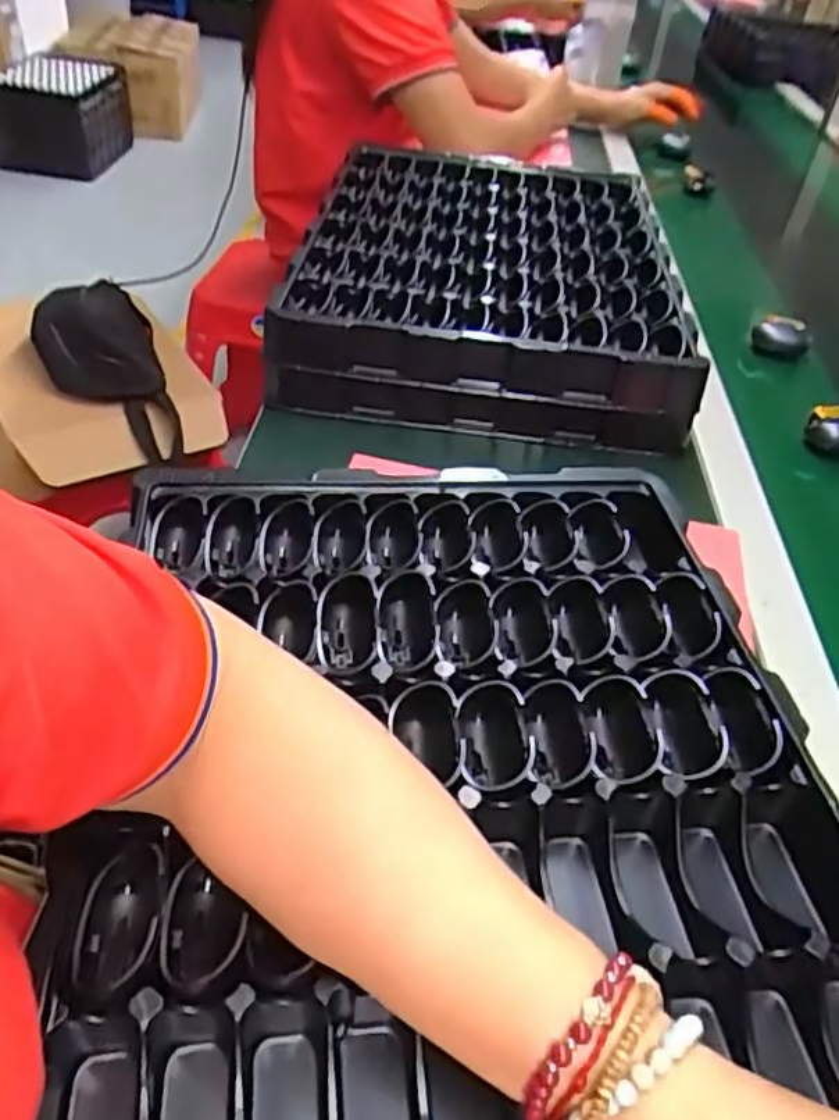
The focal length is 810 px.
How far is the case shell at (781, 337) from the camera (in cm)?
79.8
